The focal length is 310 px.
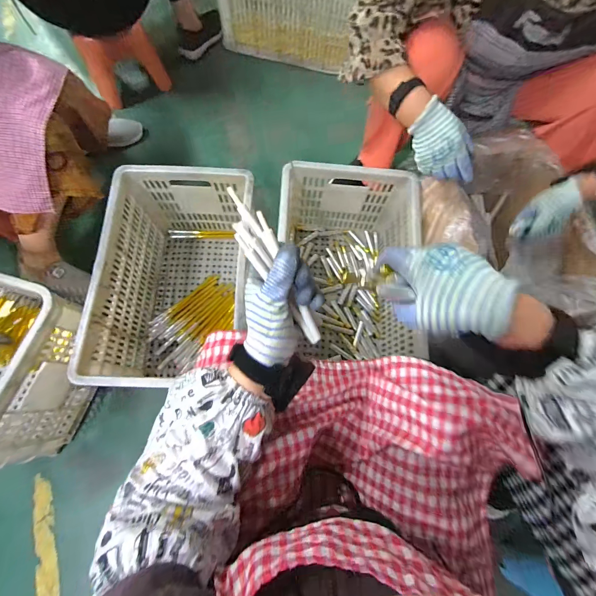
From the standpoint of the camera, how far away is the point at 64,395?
71.4 cm

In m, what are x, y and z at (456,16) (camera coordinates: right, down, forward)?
(0.294, -0.520, 0.570)

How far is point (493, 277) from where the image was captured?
0.930ft

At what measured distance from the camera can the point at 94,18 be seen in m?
0.91

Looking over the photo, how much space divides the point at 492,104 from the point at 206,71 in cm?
100.0

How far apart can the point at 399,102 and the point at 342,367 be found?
47.2cm

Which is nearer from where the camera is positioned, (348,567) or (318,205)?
(348,567)

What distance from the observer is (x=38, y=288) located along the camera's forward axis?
0.56 m

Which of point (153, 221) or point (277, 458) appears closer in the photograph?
point (277, 458)

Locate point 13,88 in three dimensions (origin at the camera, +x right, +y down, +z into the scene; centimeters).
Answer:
(-52.1, -38.2, 56.3)

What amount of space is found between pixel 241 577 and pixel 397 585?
0.13m

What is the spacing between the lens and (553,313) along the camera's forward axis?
28.2 cm

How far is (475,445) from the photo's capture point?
0.38 metres

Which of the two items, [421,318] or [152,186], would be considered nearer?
[421,318]

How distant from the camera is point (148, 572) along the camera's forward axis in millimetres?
247

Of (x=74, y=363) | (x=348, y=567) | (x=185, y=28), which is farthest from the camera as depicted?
(x=185, y=28)

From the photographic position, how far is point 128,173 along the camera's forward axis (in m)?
0.68

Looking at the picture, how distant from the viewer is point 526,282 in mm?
634

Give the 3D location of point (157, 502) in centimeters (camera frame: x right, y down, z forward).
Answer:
(-13.7, 20.0, 30.2)

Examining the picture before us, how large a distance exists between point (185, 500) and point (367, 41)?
734mm

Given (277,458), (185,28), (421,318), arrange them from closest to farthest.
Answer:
(421,318)
(277,458)
(185,28)

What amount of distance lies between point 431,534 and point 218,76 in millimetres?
1485

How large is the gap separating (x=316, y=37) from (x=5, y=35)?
3.867 ft
